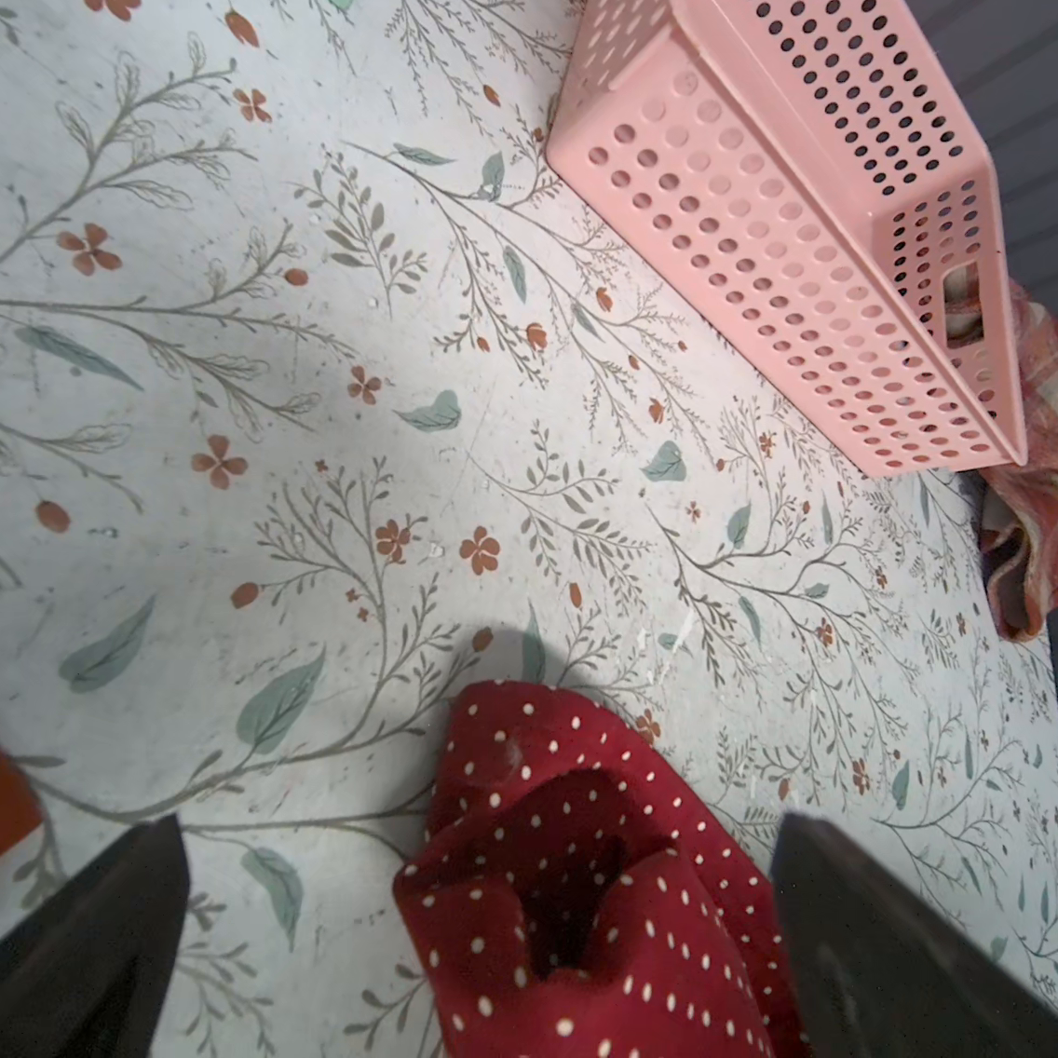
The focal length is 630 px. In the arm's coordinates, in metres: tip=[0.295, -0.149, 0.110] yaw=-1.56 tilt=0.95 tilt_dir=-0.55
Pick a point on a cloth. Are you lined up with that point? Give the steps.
Cloth: at (544, 892)
Going straight down, the gripper lands at: (261, 788)
Error right in the picture: about 0.081 m
Error up in the picture: about -0.030 m
Picture right, in the arm's axes = (cos(yaw), sin(yaw)) = (cos(-1.56), sin(-1.56)) = (0.011, -1.000)
Picture up, in the arm's axes = (-sin(yaw), cos(yaw)) = (1.000, 0.011)
Move = error right * picture right + error up * picture up = 0.081 * (0.011, -1.000) + (-0.030) * (1.000, 0.011) = (-0.029, -0.081) m
New position = tip + move = (0.295, -0.149) + (-0.029, -0.081) = (0.266, -0.230) m
Length of the move = sqrt((-0.029)^2 + (-0.081)^2) = 0.086 m
Lined up (within 0.02 m)? 0.086 >= 0.02, so no
